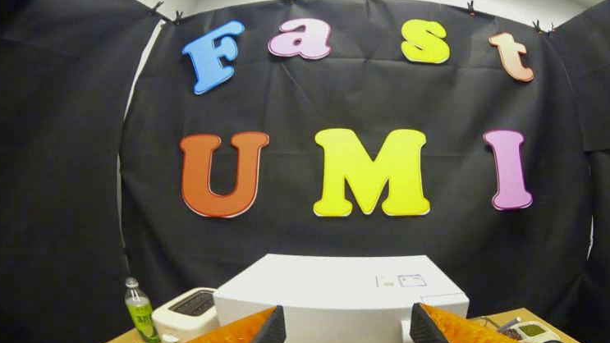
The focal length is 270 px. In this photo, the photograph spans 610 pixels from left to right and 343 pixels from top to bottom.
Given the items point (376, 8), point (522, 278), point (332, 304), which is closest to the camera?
point (332, 304)

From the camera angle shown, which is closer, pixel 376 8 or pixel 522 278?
pixel 522 278

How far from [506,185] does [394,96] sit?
466mm

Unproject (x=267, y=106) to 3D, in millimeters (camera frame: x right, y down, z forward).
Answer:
(-119, -225, 774)

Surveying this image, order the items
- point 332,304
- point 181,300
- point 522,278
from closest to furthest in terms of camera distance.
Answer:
point 332,304 → point 181,300 → point 522,278

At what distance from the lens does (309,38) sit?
80.2 centimetres

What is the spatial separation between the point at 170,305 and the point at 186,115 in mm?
639

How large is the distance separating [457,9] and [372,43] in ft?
1.586

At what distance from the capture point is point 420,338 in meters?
0.101

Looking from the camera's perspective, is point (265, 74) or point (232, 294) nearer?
point (232, 294)

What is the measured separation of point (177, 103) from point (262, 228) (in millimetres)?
553

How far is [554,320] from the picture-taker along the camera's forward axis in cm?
44.0

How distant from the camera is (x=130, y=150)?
2.511 feet

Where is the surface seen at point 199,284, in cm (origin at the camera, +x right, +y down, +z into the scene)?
(-34.1, 37.5, 69.1)

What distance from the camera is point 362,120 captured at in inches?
29.14

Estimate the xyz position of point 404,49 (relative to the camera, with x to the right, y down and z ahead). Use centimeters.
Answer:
(31.1, -47.8, 75.5)

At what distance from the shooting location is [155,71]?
2.709ft

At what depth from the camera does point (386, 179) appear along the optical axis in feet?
2.289

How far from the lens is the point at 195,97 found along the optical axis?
0.801m

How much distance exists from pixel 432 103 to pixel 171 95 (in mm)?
869

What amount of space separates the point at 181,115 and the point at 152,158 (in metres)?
0.183

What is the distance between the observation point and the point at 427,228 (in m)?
0.652

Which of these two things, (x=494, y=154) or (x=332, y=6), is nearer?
(x=494, y=154)
